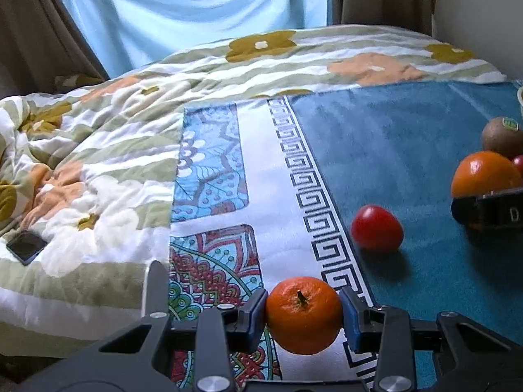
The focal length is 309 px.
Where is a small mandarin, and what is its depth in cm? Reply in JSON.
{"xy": [304, 314], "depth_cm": 12.4}
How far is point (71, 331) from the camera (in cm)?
40.6
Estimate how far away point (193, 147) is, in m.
0.302
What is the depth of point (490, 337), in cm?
7.9
